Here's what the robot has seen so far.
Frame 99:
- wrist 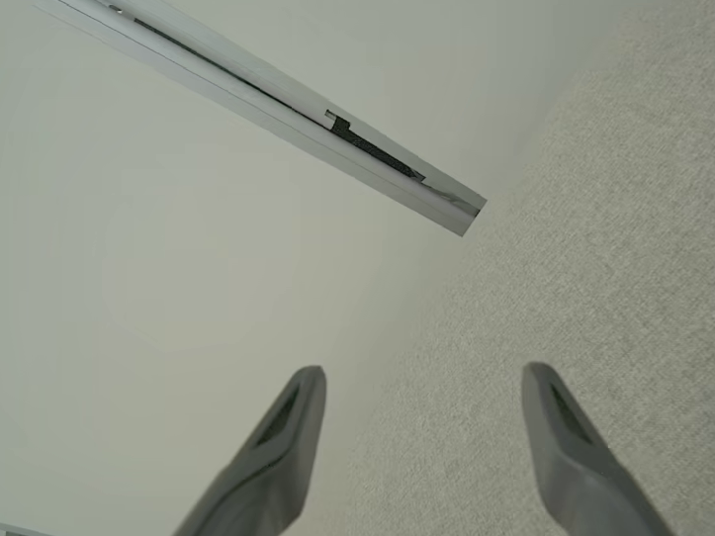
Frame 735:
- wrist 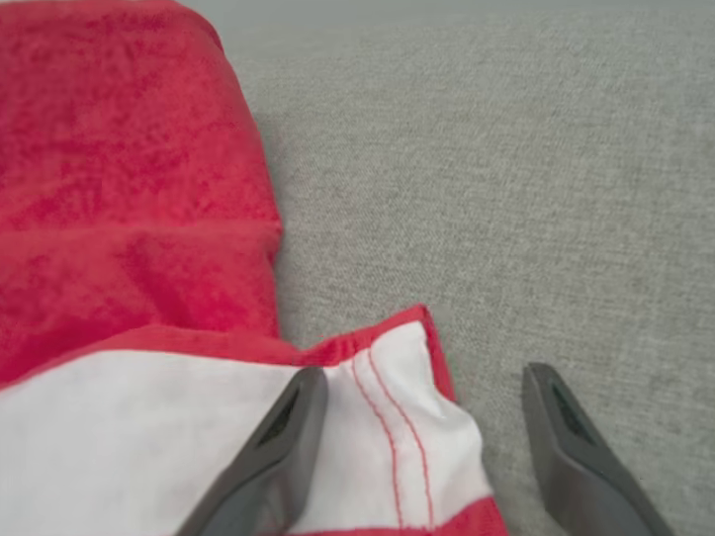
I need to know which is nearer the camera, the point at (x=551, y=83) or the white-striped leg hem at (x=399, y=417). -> The white-striped leg hem at (x=399, y=417) is nearer the lens.
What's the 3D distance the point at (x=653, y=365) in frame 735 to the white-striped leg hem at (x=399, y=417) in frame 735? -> approx 5.1 cm
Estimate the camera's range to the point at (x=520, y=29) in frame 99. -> Estimated at 62.4 cm.
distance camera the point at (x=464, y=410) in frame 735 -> Estimated at 9.4 cm.
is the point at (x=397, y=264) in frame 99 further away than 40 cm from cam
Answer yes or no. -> yes
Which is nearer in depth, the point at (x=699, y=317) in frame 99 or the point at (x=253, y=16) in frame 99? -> The point at (x=699, y=317) in frame 99, by the look of it.
